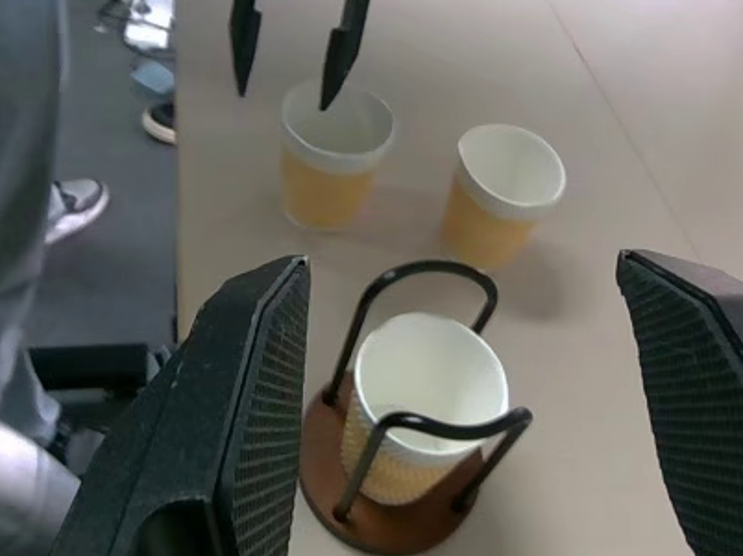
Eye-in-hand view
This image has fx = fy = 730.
1. Longest visible extent of the cup @ (335,176)?
1: 21 cm 2: 9 cm 3: 14 cm 4: 6 cm
2: 9 cm
2. Determine the physical width of the cup @ (335,176).
1: 6 cm 2: 13 cm 3: 28 cm 4: 61 cm
1: 6 cm
3. Give me the range from the camera to the holder @ (372,527).
1: 37 cm 2: 163 cm 3: 343 cm 4: 77 cm
1: 37 cm
4. I want to know how far the cup @ (335,176) is from the camera.
1: 46 cm 2: 92 cm
1: 46 cm
5. distance the cup @ (335,176) and the holder @ (372,527)
1: 20 cm 2: 12 cm
1: 20 cm
